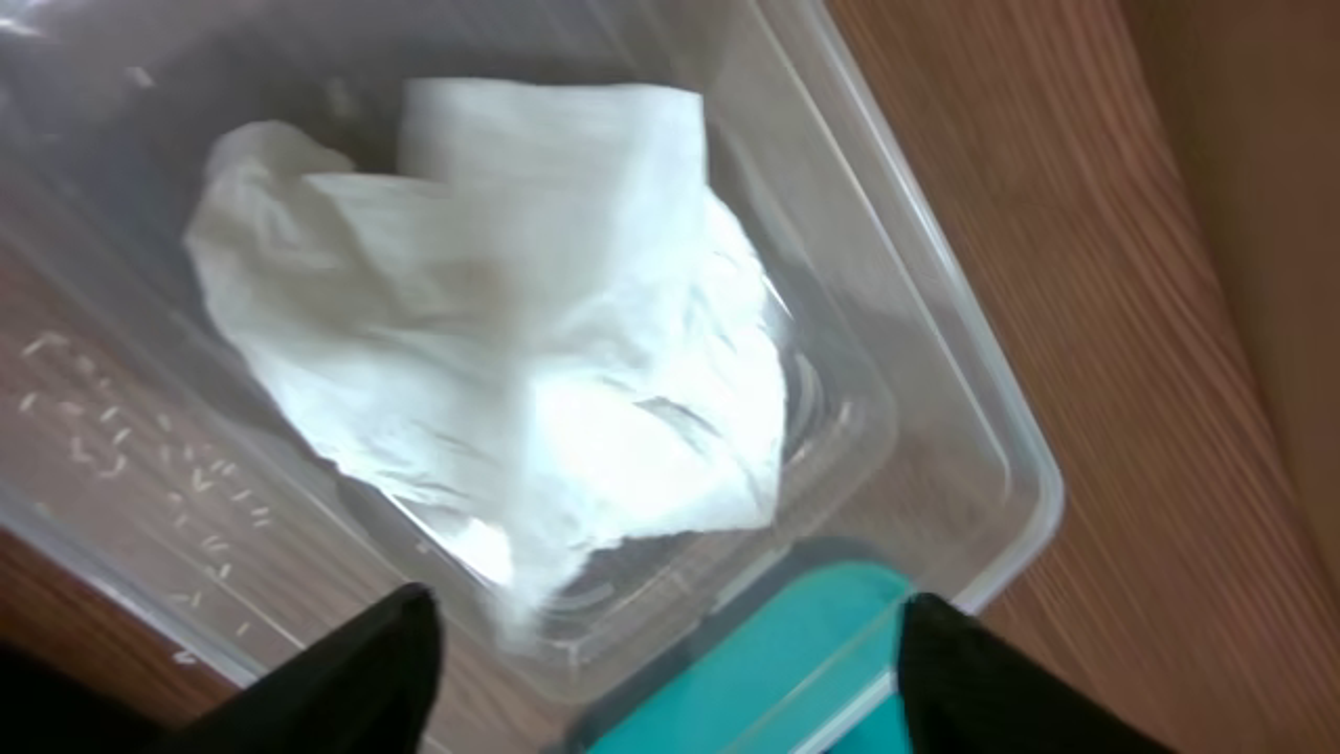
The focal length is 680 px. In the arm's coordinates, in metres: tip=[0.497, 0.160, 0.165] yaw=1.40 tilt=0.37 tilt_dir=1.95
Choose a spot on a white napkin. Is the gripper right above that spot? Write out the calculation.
White napkin: pixel (486, 315)
Going straight down, the gripper lands at: (542, 381)
Error right in the image ≈ -0.015 m
Error up in the image ≈ 0.022 m
Image right, in the arm's axes = (cos(yaw), sin(yaw)) = (cos(1.40), sin(1.40)) = (0.170, 0.985)
Image up, in the arm's axes = (-sin(yaw), cos(yaw)) = (-0.985, 0.170)
Move = error right · image right + error up · image up = -0.015 · (0.170, 0.985) + 0.022 · (-0.985, 0.170) = (-0.024, -0.011) m
Target = tip + move = (0.497, 0.160) + (-0.024, -0.011) = (0.473, 0.149) m
Distance to move = √((-0.024)² + (-0.011)²) = 0.026 m
Lined up (within 0.02 m)? 0.026 ≥ 0.02, so no
